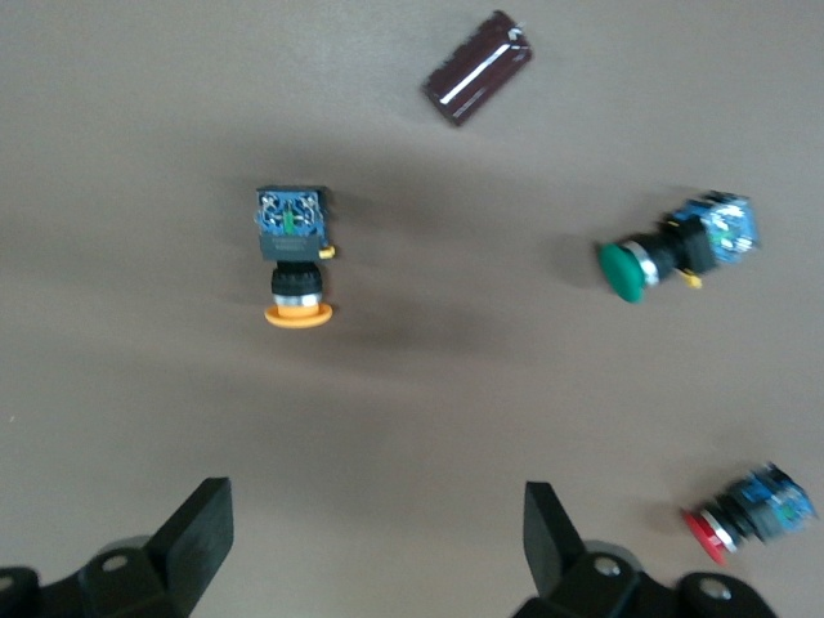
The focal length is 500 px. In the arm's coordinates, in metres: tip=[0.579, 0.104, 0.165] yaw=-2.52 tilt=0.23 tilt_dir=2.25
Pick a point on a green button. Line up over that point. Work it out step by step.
Green button: at (670, 251)
Spot straight below the gripper: (391, 316)
Gap right in the image ≈ 0.159 m
Gap up in the image ≈ 0.046 m
Image right, in the arm's axes = (cos(yaw), sin(yaw)) = (cos(-2.52), sin(-2.52)) = (-0.813, -0.582)
Image up, in the arm's axes = (-sin(yaw), cos(yaw)) = (0.582, -0.813)
Move = gap right × image right + gap up × image up = 0.159 × (-0.813, -0.582) + 0.046 × (0.582, -0.813) = (-0.102, -0.130) m
New position = tip + move = (0.579, 0.104) + (-0.102, -0.130) = (0.477, -0.026) m
Distance to move = √((-0.102)² + (-0.130)²) = 0.165 m
Lined up to begin with (within 0.02 m)? 0.165 ≥ 0.02, so no
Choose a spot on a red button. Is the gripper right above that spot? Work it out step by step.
Red button: at (747, 513)
Spot straight below the gripper: (391, 316)
Gap right in the image ≈ 0.250 m
Gap up in the image ≈ -0.147 m
Image right, in the arm's axes = (cos(yaw), sin(yaw)) = (cos(-2.52), sin(-2.52)) = (-0.813, -0.582)
Image up, in the arm's axes = (-sin(yaw), cos(yaw)) = (0.582, -0.813)
Move = gap right × image right + gap up × image up = 0.250 × (-0.813, -0.582) + (-0.147) × (0.582, -0.813) = (-0.289, -0.026) m
New position = tip + move = (0.579, 0.104) + (-0.289, -0.026) = (0.290, 0.078) m
Distance to move = √((-0.289)² + (-0.026)²) = 0.290 m
Lined up (within 0.02 m)? 0.290 ≥ 0.02, so no
